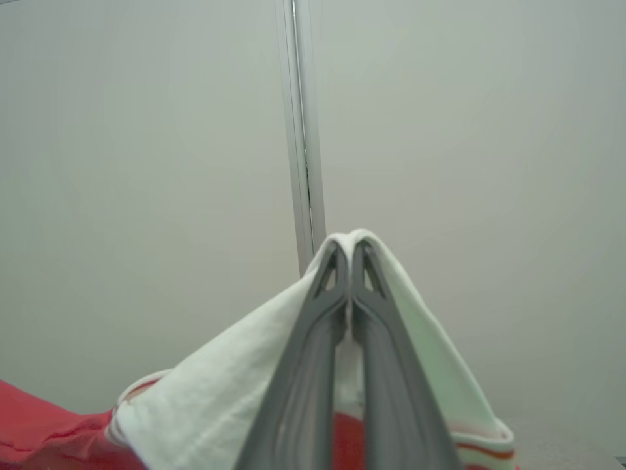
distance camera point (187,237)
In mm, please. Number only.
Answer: 803
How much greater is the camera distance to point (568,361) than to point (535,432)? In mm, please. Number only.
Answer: 215
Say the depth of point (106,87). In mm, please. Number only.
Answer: 812
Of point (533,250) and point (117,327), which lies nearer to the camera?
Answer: point (533,250)
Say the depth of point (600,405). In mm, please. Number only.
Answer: 648
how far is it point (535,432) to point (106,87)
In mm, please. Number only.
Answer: 1124
